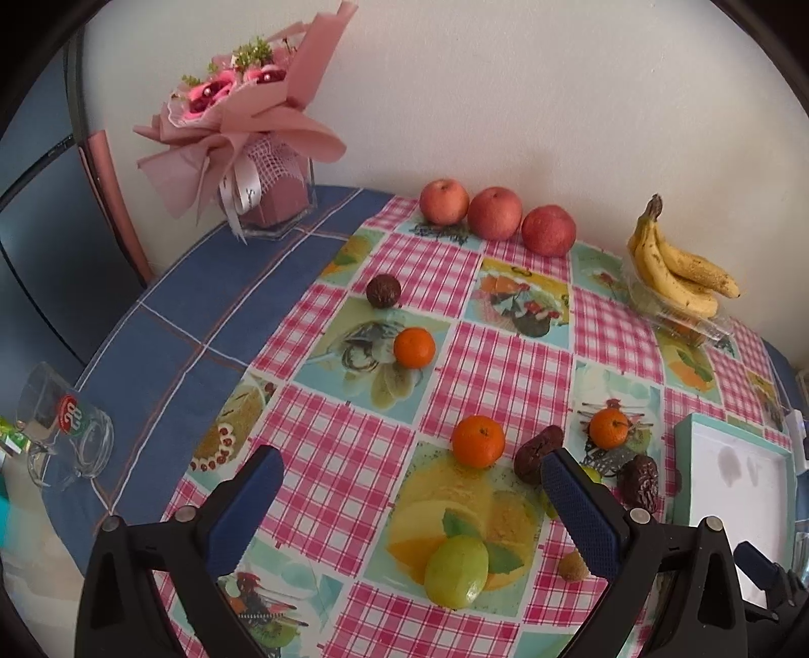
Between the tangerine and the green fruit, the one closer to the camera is the green fruit.
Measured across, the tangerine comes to 1.6 inches.
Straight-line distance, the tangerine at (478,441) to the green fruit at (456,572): 3.5 inches.
